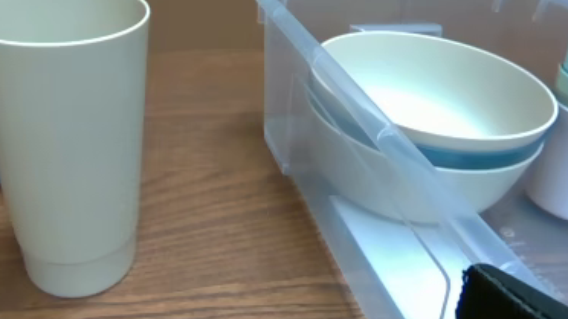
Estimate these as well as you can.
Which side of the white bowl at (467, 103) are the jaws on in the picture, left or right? left
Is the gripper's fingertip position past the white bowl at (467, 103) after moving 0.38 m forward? Yes
